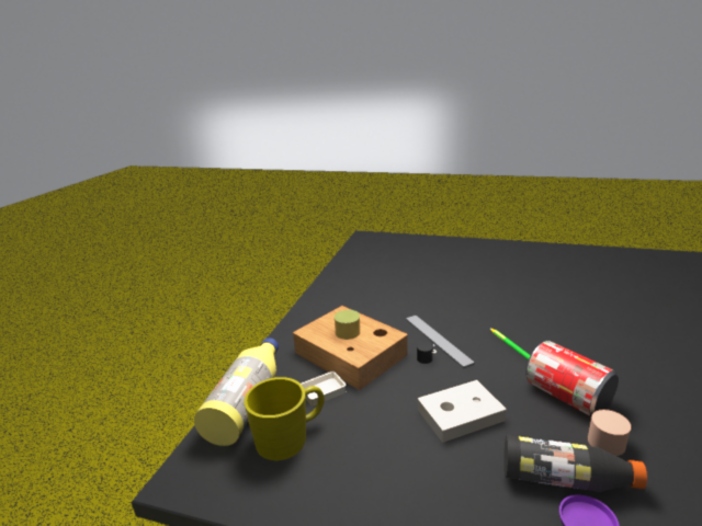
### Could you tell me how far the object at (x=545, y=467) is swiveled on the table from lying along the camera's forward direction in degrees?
75

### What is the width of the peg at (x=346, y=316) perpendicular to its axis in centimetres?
5

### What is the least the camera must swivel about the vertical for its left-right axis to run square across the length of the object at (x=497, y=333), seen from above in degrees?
21

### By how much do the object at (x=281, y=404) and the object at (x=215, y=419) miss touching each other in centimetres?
1

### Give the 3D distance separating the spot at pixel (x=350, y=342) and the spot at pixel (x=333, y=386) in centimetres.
8

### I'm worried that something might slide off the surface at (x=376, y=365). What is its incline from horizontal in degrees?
90

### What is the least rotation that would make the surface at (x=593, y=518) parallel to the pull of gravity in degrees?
90

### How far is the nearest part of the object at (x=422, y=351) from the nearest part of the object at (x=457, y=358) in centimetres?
3

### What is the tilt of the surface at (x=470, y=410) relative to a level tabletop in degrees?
0

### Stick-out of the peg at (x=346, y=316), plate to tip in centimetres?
3

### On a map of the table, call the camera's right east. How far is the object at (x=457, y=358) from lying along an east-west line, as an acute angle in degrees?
64

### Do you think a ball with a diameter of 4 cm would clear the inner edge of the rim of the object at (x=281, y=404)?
Yes

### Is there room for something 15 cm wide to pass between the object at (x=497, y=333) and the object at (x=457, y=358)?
No

